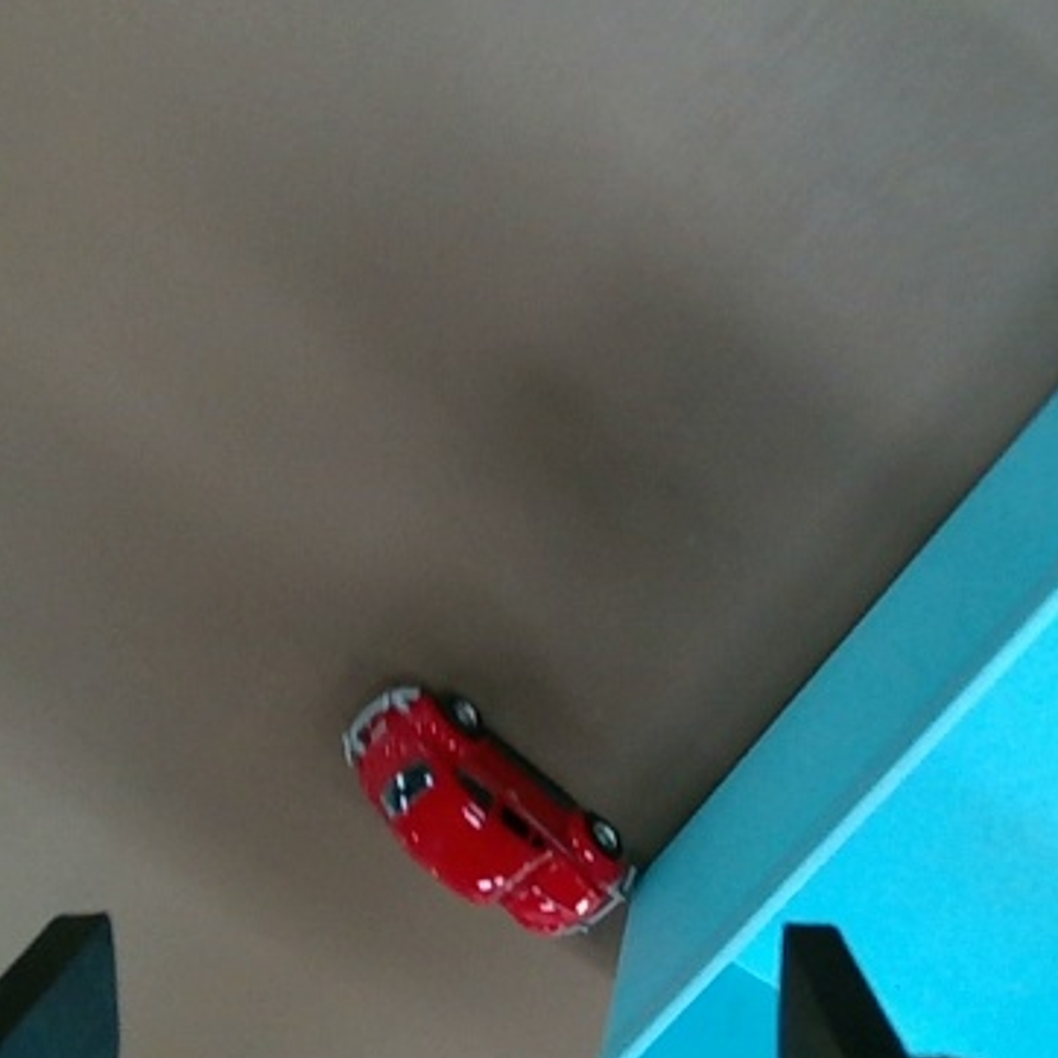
**Question:** so where's the toy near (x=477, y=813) relative to the camera? x, y, z please, in millimeters, axes x right, y up, z backward.
**Answer:** -19, -92, -381

